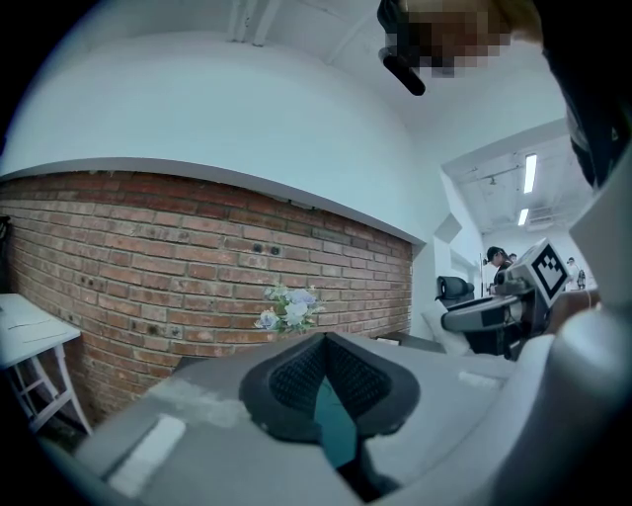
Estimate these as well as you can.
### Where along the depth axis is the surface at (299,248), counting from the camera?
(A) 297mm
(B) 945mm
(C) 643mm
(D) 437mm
C

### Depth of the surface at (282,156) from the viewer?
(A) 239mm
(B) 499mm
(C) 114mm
B

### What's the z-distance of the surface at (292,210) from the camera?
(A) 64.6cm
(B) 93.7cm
A

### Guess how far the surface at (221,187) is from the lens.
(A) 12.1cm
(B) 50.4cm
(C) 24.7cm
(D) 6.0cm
B

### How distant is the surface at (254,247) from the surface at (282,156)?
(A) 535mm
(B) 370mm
B

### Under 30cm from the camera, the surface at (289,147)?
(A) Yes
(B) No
B

